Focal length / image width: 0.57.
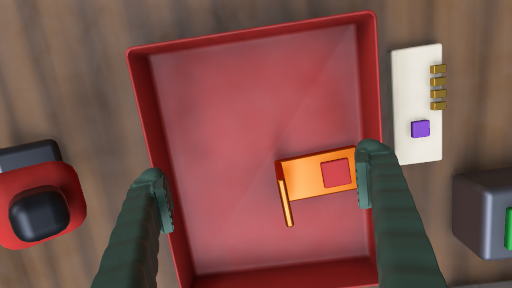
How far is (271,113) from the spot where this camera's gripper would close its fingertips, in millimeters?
104

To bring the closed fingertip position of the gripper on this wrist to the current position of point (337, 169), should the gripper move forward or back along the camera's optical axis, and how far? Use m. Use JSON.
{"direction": "forward", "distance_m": 0.083}

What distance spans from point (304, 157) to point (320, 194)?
0.152ft

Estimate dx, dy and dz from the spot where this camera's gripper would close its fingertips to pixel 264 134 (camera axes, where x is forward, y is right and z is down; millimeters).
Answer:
(90, 5, -37)

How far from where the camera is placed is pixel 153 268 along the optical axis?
0.143 meters

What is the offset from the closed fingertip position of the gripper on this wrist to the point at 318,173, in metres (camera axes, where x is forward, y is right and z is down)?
(0.090, 0.063, 0.006)

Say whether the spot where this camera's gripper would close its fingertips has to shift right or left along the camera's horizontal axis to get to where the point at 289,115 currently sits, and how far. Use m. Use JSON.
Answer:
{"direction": "right", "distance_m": 0.031}

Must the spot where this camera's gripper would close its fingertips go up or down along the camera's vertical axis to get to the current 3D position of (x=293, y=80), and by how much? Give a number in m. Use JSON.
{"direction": "up", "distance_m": 0.092}

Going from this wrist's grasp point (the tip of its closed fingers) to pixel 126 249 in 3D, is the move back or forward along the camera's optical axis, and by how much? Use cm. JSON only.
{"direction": "back", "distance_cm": 10.6}

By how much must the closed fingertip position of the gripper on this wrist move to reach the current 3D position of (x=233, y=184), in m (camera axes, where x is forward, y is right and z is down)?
(0.104, -0.030, 0.020)

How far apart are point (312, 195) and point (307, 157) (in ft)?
0.145

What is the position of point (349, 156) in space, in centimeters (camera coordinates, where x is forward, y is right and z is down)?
(31.7, 10.0, 1.3)

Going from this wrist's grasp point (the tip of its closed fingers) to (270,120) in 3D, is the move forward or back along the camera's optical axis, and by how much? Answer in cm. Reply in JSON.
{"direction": "forward", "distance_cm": 8.7}

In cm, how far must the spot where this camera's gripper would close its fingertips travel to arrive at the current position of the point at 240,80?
12.3

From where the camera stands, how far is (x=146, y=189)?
20.0 centimetres

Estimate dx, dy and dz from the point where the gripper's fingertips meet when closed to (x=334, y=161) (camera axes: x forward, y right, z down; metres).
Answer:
(0.081, 0.079, -0.008)

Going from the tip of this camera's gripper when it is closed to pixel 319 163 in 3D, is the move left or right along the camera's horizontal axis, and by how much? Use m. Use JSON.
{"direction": "right", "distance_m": 0.064}

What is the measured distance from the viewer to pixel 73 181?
0.212 meters

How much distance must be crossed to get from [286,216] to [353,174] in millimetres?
97

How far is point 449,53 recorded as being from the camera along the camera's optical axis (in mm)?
303
